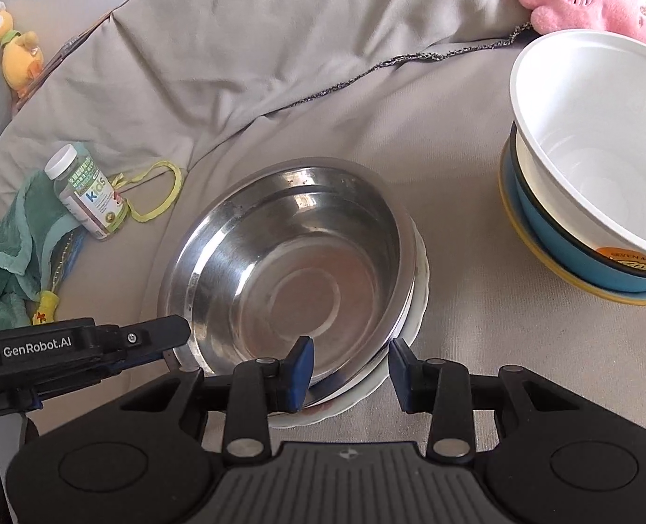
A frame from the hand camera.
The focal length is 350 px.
| the beige fabric-covered sofa located at <296, 63> depth beyond the shiny round steel bowl located at <292, 274> | 9.0 inches |
| the spot at <101, 150> depth beyond the blue bowl located at <578, 255> | 16.6 inches |
| the spot at <301, 61> depth beyond the spot at <86, 360> | 12.6 inches |
| the spot at <133, 291> depth beyond the spot at <557, 132> | 9.4 inches |
| the plastic vitamin bottle located at <86, 193> depth beyond the spot at <644, 258> | 13.2 inches |
| depth of the spot at <110, 286> | 17.1 inches |
| distance the shiny round steel bowl located at <292, 274> to the beige fabric-covered sofa located at <296, 63> | 14.8 inches |
| the blue bowl located at <578, 255> to the spot at <133, 291> straight line | 18.3 inches |
